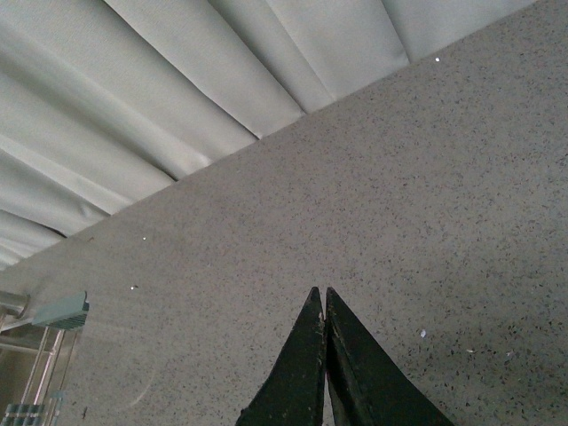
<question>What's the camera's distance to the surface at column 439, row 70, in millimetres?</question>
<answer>372 mm</answer>
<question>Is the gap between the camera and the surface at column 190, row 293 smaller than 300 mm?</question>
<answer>no</answer>
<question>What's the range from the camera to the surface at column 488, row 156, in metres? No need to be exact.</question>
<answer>0.30 m</answer>
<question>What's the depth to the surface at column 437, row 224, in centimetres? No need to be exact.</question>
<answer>30 cm</answer>
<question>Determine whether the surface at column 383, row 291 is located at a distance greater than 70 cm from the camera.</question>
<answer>no</answer>
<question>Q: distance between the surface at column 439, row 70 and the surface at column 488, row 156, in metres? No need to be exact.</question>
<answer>0.13 m</answer>
